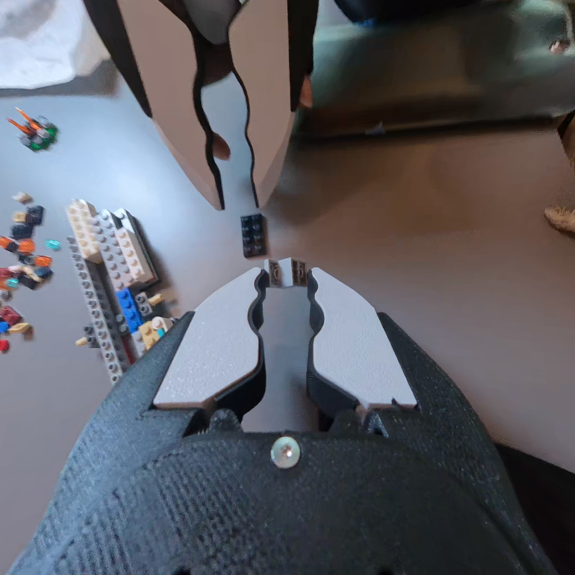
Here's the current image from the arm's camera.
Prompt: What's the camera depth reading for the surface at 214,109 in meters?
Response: 0.214 meters

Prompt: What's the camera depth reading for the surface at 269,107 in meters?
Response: 0.123 meters

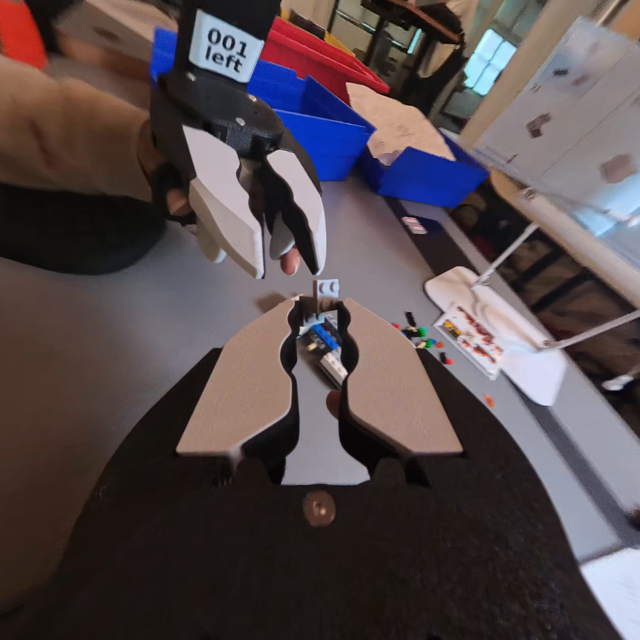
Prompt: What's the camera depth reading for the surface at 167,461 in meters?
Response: 0.061 meters

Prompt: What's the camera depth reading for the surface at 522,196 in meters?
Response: 0.311 meters

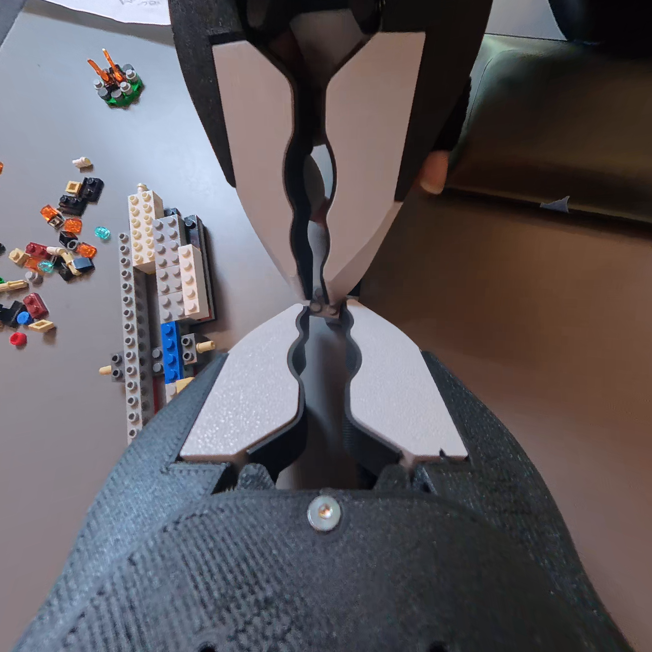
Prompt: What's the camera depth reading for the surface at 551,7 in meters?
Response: 0.180 meters

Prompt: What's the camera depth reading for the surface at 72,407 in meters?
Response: 0.159 meters

